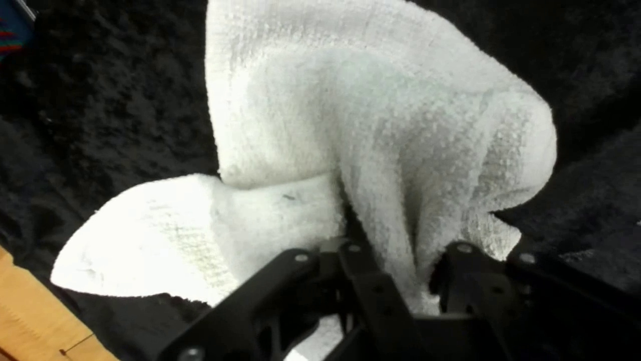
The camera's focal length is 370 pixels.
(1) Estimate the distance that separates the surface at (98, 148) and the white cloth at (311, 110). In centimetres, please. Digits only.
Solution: 12.8
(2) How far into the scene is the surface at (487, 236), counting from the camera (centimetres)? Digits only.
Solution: 16.9
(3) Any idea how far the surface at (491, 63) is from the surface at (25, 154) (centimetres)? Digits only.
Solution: 23.3
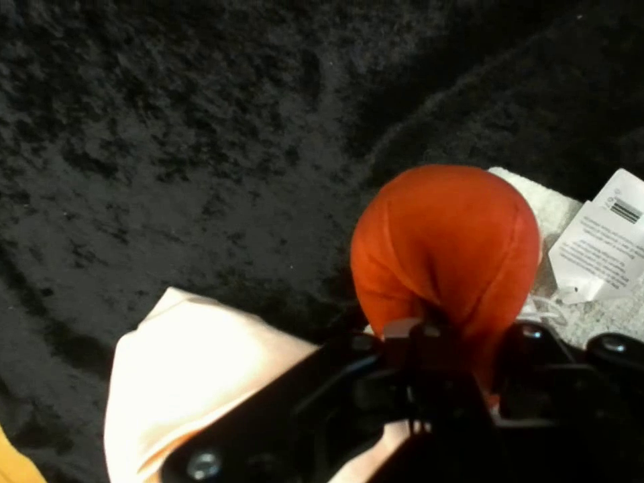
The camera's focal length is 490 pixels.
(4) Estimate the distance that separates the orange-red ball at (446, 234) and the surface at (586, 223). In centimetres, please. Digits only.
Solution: 7.9
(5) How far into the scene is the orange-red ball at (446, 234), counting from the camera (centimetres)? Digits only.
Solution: 14.1
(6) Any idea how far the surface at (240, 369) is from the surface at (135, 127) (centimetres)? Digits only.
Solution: 12.0
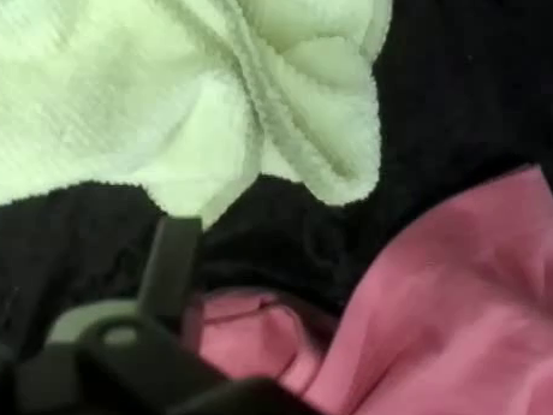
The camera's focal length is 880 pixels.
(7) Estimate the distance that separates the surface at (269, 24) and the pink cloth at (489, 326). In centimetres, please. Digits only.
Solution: 10.4
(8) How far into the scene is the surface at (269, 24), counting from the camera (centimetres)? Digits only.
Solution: 22.6
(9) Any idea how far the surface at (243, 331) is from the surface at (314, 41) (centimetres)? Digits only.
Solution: 9.6
